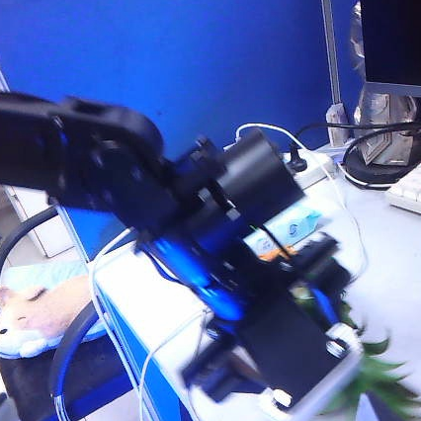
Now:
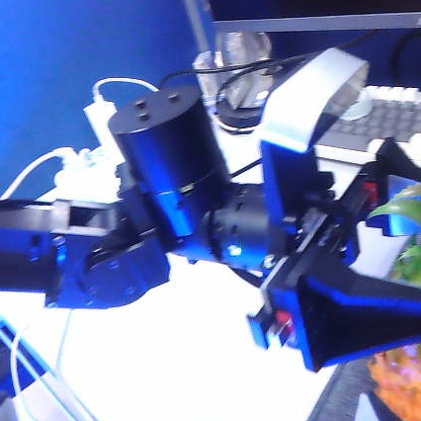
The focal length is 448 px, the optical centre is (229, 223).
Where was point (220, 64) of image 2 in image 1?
[358, 120]
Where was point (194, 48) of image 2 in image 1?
[329, 100]
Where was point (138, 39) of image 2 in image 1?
[279, 88]
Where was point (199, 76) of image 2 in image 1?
[329, 129]
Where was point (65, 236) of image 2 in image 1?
moved
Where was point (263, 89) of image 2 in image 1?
[402, 149]
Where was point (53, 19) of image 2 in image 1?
[211, 65]
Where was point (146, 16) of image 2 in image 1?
[290, 67]
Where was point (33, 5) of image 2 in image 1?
[196, 52]
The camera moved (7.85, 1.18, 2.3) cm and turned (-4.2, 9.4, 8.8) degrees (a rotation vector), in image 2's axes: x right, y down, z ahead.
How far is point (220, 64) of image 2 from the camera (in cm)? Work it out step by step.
In image 1: (358, 120)
Lens distortion: small
Corrected for the turn = (358, 120) rotated by (4.2, -9.4, -8.8) degrees = (264, 76)
Disparity in x = 264 - 220 = 44 px
Pixels from centre = 264 - 229 = 35 px
Depth = (focal length · move right - pixels from centre · move ahead) / disparity = (448 · 7.85 - 35 · 2.3) / 44 = (3516.8 - 80.5) / 44 = 3436.3 / 44 = 78.1 cm
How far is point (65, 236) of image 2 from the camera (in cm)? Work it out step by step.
In image 1: it moved, so can't triangulate
Depth ≈ 27.1 cm
